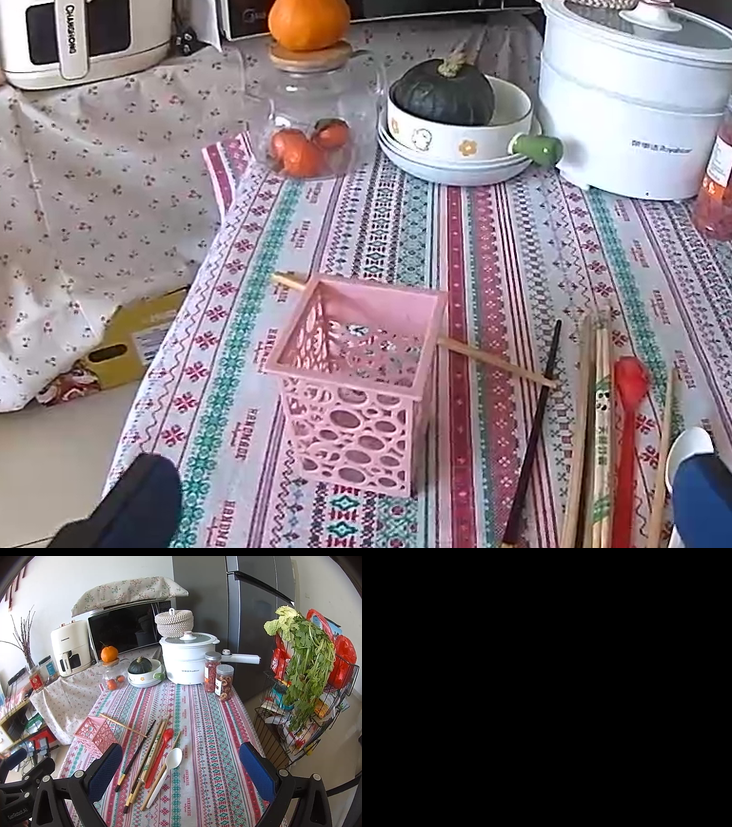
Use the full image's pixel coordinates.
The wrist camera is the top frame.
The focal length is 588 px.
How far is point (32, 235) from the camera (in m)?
0.623
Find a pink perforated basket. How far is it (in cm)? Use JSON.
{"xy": [362, 385], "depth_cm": 26.3}
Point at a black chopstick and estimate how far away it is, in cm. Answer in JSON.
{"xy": [526, 472], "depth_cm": 33.9}
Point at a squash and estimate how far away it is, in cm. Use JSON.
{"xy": [441, 91], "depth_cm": 54.6}
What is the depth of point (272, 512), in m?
0.314
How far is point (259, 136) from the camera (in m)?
0.574
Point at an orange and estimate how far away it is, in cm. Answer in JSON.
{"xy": [309, 18], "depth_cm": 50.9}
